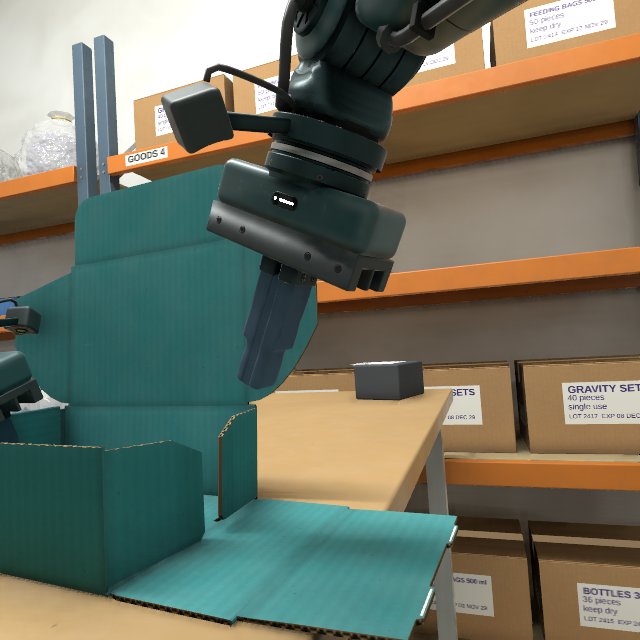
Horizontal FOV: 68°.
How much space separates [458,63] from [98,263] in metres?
1.162

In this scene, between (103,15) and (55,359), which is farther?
(103,15)

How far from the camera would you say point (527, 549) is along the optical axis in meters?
1.574

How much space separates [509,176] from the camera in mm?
1622

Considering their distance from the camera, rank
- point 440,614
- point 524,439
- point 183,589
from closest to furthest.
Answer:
point 183,589, point 440,614, point 524,439

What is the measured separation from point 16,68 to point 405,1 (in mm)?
2932

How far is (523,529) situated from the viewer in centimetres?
158.0

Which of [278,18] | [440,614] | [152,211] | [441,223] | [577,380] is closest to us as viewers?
[152,211]

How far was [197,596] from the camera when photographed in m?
0.244

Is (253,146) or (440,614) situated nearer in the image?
(440,614)

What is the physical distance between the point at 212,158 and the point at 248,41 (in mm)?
734

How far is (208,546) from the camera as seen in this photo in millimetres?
305

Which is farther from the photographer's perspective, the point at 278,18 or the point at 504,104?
the point at 278,18

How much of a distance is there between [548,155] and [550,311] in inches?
20.58

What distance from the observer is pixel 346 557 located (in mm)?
275

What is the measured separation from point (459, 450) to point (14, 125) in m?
2.593

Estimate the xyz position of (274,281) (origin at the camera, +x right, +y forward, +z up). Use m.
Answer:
(-0.028, 0.290, 0.024)

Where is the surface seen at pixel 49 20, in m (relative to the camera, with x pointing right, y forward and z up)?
(-1.333, 2.331, 1.476)

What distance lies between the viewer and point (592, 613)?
1.133m

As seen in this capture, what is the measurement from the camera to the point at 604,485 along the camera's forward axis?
1.059m

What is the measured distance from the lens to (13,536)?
0.938 feet

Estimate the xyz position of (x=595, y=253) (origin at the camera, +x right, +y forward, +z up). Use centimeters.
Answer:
(62.7, 107.7, 15.1)

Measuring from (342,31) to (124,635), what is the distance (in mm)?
305
